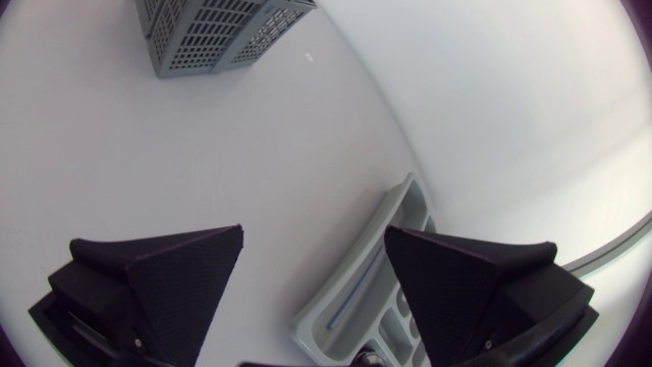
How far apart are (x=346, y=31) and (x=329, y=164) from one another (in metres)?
0.49

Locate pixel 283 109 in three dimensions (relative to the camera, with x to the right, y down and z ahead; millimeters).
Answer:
(-43, -82, 297)

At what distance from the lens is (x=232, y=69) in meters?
0.25

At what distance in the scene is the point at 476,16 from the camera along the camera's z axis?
0.40 m

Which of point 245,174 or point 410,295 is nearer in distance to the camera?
point 410,295

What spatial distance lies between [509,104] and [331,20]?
1.855ft

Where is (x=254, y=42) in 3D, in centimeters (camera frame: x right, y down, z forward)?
(-7.0, -14.6, 22.6)

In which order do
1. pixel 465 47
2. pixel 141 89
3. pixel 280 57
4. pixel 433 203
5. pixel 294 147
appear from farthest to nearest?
pixel 433 203 > pixel 465 47 > pixel 280 57 > pixel 294 147 > pixel 141 89

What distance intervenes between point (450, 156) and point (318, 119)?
0.48 m

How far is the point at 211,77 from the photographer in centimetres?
22.7

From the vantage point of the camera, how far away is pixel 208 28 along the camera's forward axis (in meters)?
0.16

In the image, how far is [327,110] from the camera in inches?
14.79

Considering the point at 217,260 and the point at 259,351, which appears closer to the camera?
the point at 217,260

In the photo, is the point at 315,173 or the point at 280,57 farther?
the point at 280,57

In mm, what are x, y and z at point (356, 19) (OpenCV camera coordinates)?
(115, -443, 565)

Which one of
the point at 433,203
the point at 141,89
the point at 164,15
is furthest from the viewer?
the point at 433,203

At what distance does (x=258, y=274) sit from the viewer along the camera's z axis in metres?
0.19

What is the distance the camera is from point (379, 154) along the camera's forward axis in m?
0.47

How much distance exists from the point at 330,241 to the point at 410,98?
1.653ft

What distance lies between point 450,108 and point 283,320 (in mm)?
631

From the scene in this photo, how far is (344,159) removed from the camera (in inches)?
14.23

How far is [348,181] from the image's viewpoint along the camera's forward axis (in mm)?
348

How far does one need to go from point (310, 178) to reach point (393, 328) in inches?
9.68
